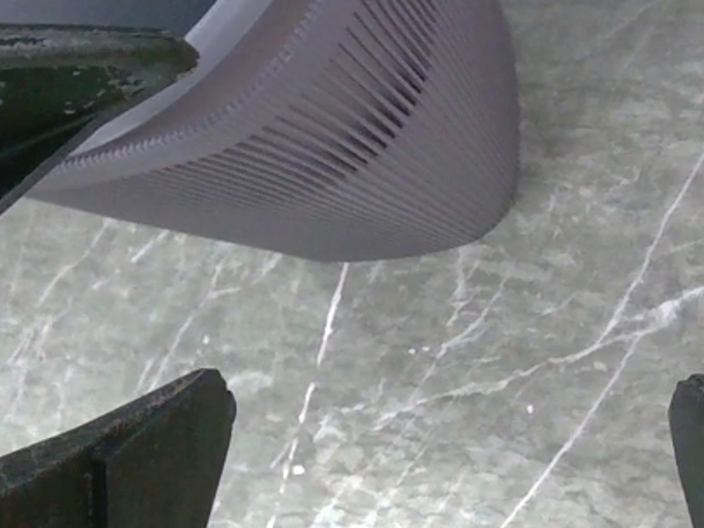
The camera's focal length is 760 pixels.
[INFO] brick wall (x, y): Not in the image.
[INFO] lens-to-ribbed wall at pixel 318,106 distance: 29 cm.
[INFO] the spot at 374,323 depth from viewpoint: 55 cm.
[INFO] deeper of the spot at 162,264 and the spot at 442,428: The spot at 162,264.
